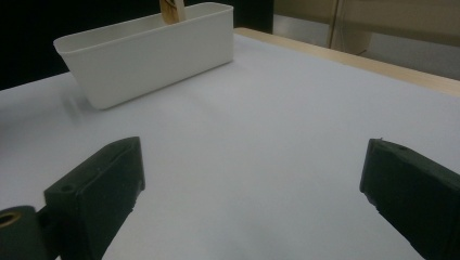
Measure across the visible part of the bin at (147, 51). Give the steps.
Real span ≈ 25.9 cm
Edges: (73, 76), (233, 25)
Span in the image = √((233 - 73)² + (76 - 25)²) = 168 px
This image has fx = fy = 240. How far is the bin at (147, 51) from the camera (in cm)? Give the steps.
Distance from the camera = focal length · real span / span in the image = 240 · 25.9 / 168 = 37.0 cm
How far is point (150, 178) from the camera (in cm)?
24.6
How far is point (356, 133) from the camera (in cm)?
26.9
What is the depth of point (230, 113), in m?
0.33
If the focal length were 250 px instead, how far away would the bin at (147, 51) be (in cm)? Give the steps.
Distance from the camera = focal length · real span / span in the image = 250 · 25.9 / 168 = 38.5 cm
